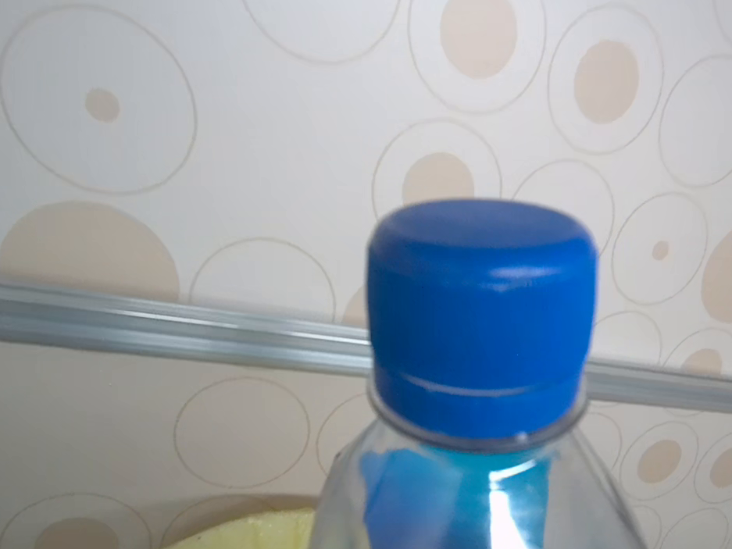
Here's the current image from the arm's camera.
Find the depth of the spot at (x=580, y=32). (Unit: inches) Number only.
=> 15.2
Find the depth of the spot at (x=103, y=269). (Unit: inches) Number only.
=> 16.3
Find the depth of the spot at (x=657, y=379). (Unit: inches) Number only.
=> 18.1
Find the depth of the spot at (x=55, y=12). (Unit: inches) Number only.
=> 14.3
Find the depth of the spot at (x=78, y=394). (Unit: inches) Number only.
=> 17.4
